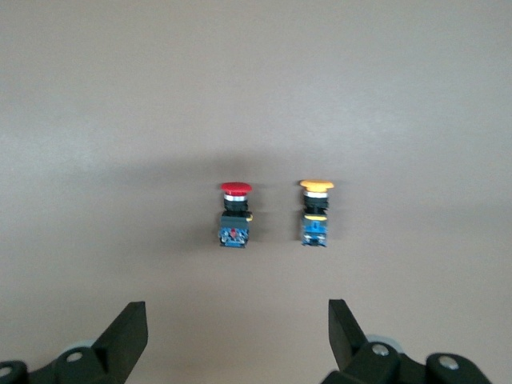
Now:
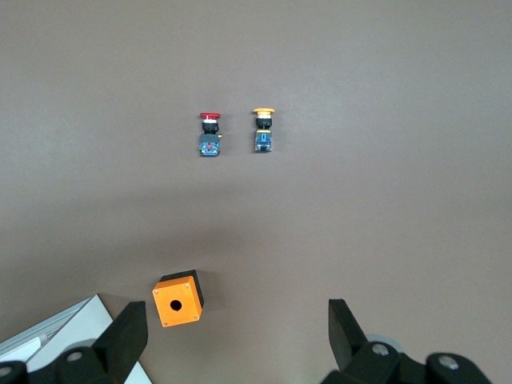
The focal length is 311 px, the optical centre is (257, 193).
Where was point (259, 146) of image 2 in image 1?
[308, 237]
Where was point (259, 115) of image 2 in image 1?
[309, 192]
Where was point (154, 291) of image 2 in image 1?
out of view
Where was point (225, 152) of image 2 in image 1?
[256, 238]
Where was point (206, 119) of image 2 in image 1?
[229, 195]
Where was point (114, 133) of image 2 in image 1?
[100, 207]
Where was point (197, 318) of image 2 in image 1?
out of view
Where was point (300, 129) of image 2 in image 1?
[369, 208]
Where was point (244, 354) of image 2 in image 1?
out of view
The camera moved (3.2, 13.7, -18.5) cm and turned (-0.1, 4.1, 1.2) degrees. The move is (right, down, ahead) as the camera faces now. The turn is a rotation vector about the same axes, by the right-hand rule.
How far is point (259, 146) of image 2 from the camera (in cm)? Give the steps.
Match in image 1: (308, 237)
Lens distortion: small
Corrected for the turn = (308, 237) rotated by (0.1, -4.1, -1.2) degrees = (286, 235)
Parallax in y = 235 - 146 = 89 px
Pixels from centre = 235 - 193 = 42 px
Depth = (focal length × move down - pixels from centre × move ahead) / parallax = (311 × 13.7 - 42 × (-18.5)) / 89 = (4260.7 - (-777)) / 89 = 5037.7 / 89 = 56.6 cm
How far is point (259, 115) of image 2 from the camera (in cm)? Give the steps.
Match in image 1: (309, 192)
Lens distortion: small
Corrected for the turn = (309, 192) rotated by (0.1, -4.1, -1.2) degrees = (286, 191)
Parallax in y = 191 - 115 = 76 px
Pixels from centre = 191 - 193 = -2 px
Depth = (focal length × move down - pixels from centre × move ahead) / parallax = (311 × 13.7 - (-2) × (-18.5)) / 76 = (4260.7 - 37) / 76 = 4223.7 / 76 = 55.6 cm
